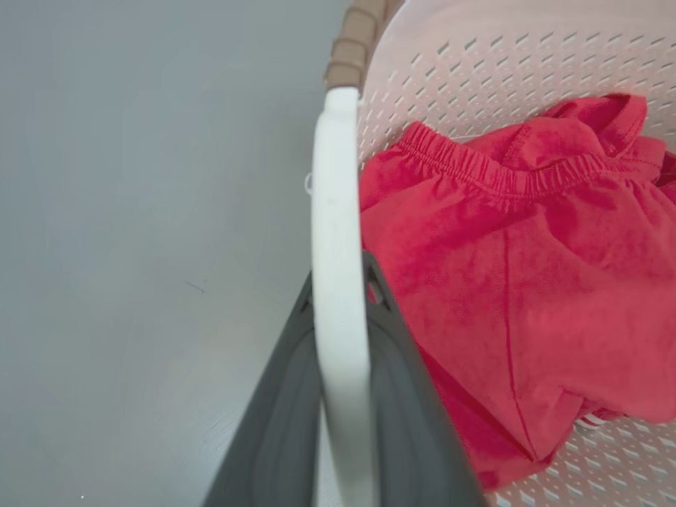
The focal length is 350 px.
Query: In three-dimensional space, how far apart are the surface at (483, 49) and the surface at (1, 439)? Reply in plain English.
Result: The distance is about 12.4 in.
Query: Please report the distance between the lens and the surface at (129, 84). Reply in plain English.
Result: Around 7.6 in.
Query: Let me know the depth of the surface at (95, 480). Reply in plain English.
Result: About 7.4 in.
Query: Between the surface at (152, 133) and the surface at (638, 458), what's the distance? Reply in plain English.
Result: Roughly 12.5 in.
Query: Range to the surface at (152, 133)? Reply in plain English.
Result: Looks like 7.7 in.
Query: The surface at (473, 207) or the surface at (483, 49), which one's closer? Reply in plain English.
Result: Going with the surface at (483, 49).
